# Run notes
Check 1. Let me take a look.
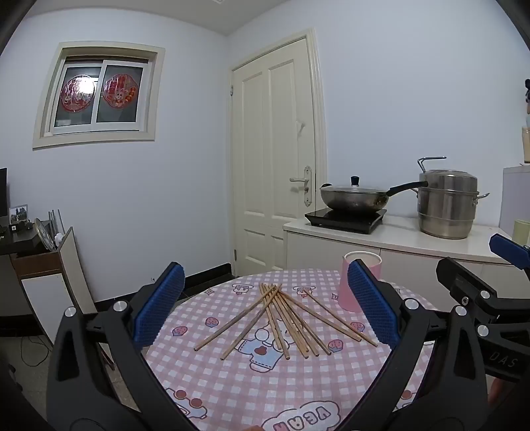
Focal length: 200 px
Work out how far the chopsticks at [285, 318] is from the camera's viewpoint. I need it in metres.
around 0.35m
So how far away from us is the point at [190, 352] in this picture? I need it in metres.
around 0.25m
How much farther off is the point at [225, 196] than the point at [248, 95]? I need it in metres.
around 0.30m
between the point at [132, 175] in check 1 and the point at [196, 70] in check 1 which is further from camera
the point at [196, 70] in check 1
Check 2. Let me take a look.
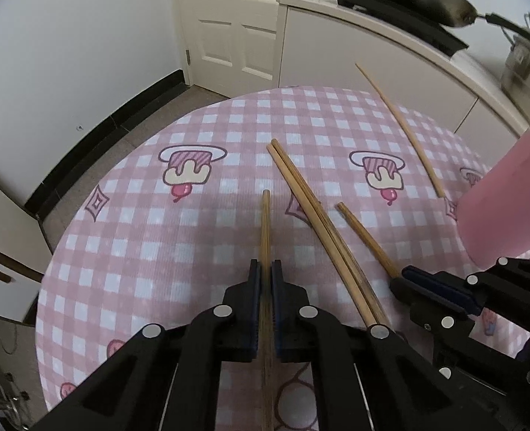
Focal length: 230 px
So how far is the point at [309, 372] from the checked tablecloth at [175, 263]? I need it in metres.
around 0.10m
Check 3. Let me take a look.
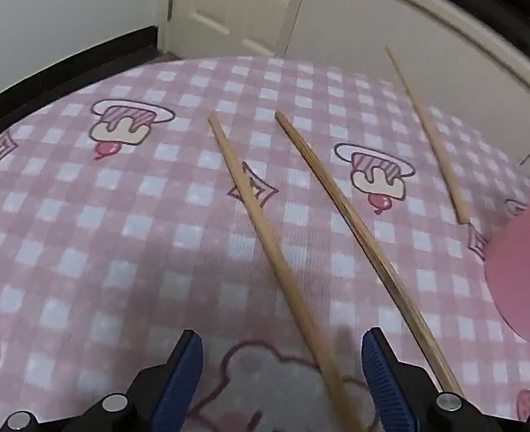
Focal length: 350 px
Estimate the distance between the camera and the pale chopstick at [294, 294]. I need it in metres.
around 0.14m
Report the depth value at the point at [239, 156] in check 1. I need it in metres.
around 1.71m
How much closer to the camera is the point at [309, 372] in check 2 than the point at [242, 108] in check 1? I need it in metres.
1.51m
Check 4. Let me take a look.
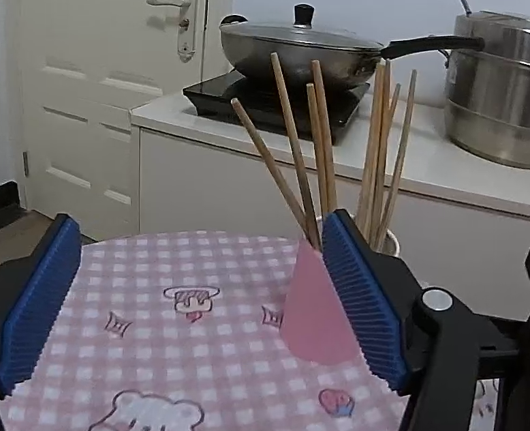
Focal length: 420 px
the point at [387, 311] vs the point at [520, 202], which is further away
the point at [520, 202]
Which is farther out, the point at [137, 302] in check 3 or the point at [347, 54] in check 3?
the point at [347, 54] in check 3
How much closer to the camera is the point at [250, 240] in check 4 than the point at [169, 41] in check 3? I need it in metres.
0.93m
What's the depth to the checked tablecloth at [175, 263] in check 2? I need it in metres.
around 0.13m
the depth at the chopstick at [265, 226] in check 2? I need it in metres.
around 0.14m
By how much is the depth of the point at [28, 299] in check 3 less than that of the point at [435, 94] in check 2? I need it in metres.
0.15m
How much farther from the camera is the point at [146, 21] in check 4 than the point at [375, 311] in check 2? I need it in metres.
0.98m
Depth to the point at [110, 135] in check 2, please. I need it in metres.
around 1.10m
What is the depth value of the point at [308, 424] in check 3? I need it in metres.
around 0.11m
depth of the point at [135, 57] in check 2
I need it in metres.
around 0.94m
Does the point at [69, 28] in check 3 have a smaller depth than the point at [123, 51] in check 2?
nope
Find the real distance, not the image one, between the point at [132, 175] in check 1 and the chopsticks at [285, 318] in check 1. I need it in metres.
around 1.42m
